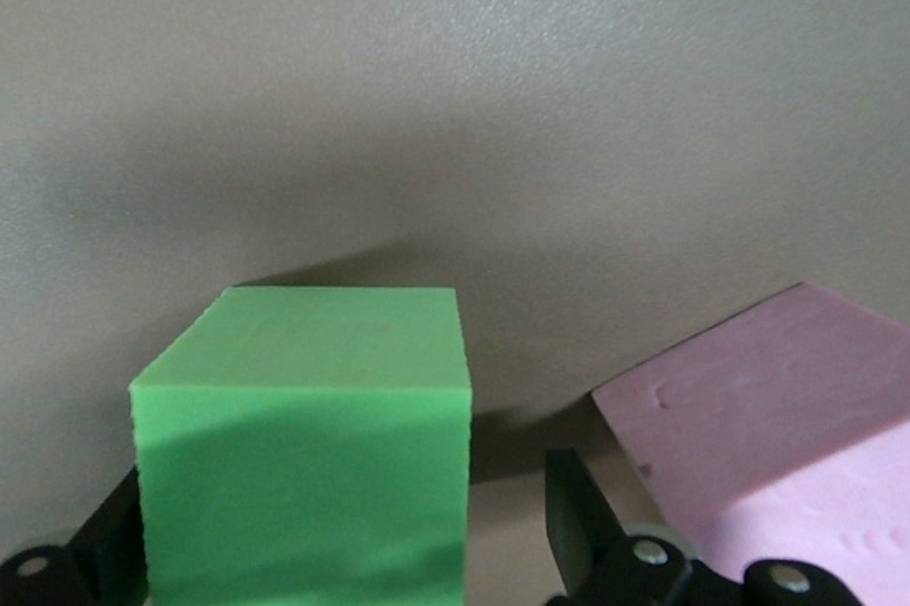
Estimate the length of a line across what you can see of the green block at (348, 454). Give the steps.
Real size ~ 5.8 cm
Endpoints: (137, 454), (468, 454)
Apparent size = 468 - 137 = 331 px
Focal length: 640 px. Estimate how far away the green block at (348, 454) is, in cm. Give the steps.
Depth = focal length * real size / apparent size = 640 * 5.8 / 331 = 11.2 cm
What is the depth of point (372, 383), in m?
0.110
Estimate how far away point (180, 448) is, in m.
0.111
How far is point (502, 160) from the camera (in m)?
0.158
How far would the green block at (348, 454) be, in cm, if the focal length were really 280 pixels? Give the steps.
Depth = focal length * real size / apparent size = 280 * 5.8 / 331 = 4.9 cm
